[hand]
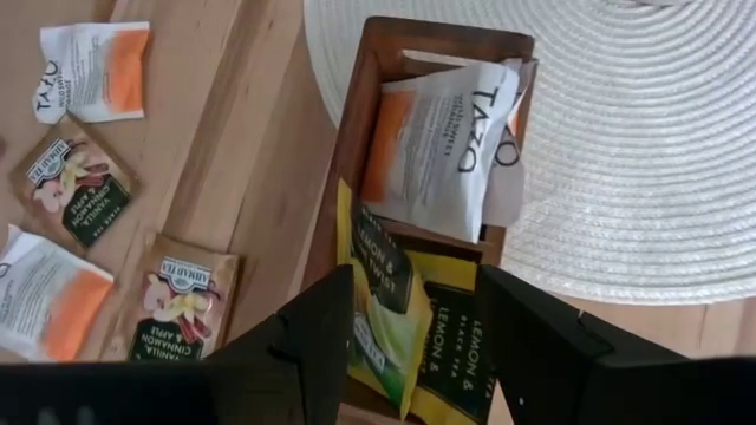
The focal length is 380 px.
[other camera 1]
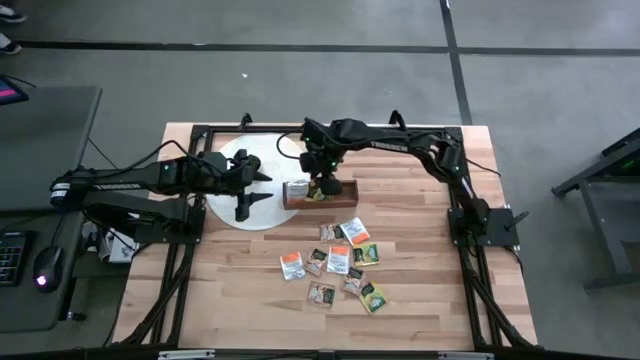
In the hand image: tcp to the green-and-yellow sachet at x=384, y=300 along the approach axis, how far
2.9 centimetres.
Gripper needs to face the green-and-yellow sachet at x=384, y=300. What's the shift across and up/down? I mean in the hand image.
1.1 centimetres to the left and 2.6 centimetres down.
